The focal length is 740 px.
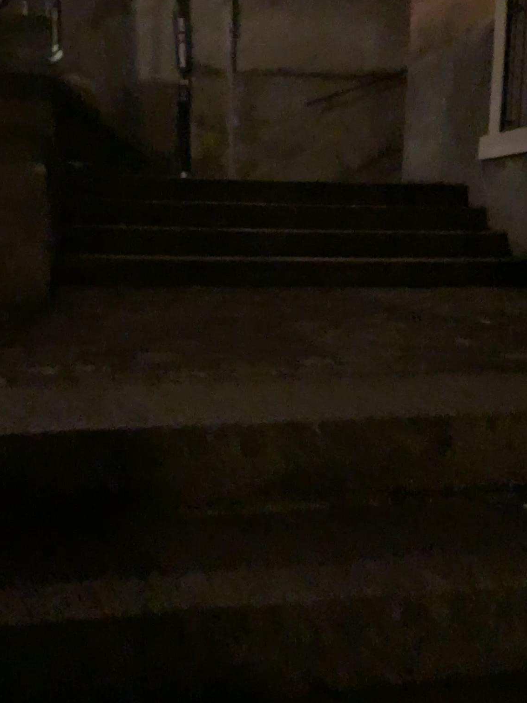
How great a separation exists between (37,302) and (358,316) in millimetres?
1187

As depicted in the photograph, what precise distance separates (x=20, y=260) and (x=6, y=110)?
52cm

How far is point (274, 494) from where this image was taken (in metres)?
1.39

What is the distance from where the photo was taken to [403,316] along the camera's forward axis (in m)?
2.72

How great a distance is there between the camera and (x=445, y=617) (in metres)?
1.13

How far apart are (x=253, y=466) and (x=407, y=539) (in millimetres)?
300

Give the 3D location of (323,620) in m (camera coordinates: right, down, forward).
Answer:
(0.09, 0.40, 1.11)

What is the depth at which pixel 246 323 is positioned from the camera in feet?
8.16

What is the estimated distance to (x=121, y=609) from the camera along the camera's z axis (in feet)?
3.48

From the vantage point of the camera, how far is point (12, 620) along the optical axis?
1033 mm

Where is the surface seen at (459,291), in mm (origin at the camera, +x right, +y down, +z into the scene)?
(966, -293, 3634)

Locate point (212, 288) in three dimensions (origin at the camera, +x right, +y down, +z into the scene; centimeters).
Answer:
(-25, -30, 358)

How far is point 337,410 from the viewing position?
145 cm

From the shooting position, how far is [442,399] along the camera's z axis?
1.53m

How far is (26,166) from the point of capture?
264cm

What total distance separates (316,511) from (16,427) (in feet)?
1.83

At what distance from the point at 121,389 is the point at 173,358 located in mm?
345
